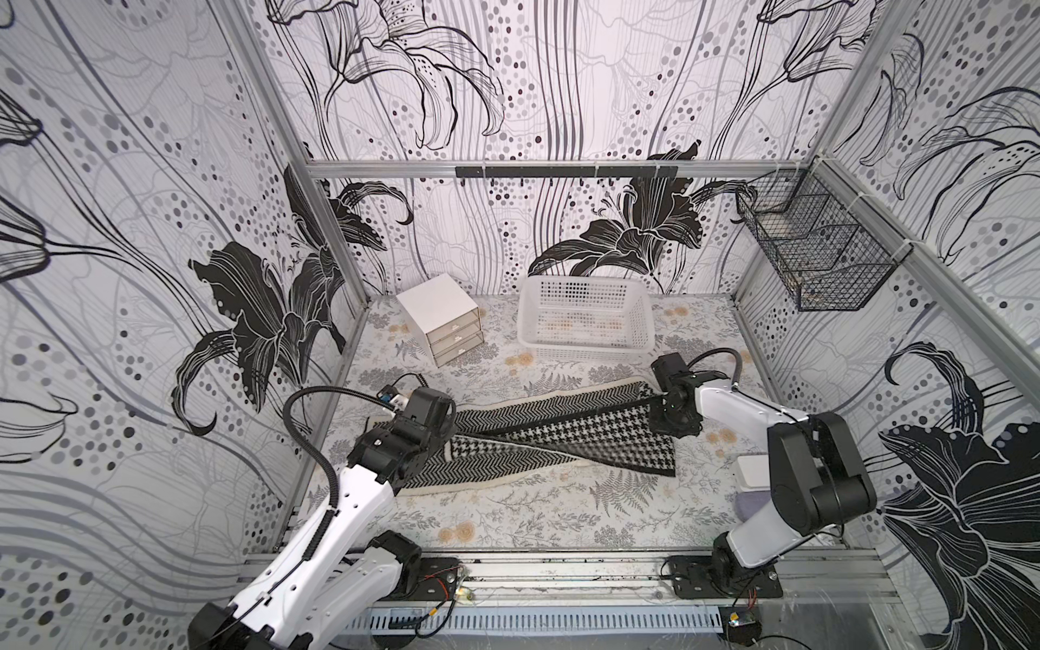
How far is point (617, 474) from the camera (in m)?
0.884
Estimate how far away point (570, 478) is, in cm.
88.4
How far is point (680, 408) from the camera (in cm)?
71.7
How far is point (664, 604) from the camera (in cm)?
72.5
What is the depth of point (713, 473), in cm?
88.4
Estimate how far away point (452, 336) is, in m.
1.030
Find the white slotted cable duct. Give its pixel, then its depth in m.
(684, 618), 0.713 m
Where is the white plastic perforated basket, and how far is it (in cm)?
(563, 318), 116.8 cm
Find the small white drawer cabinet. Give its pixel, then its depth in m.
(449, 323), 0.997 m
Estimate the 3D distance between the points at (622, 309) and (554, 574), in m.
0.717
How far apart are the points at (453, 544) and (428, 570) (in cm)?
6.2
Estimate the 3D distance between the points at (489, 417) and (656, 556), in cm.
45.9
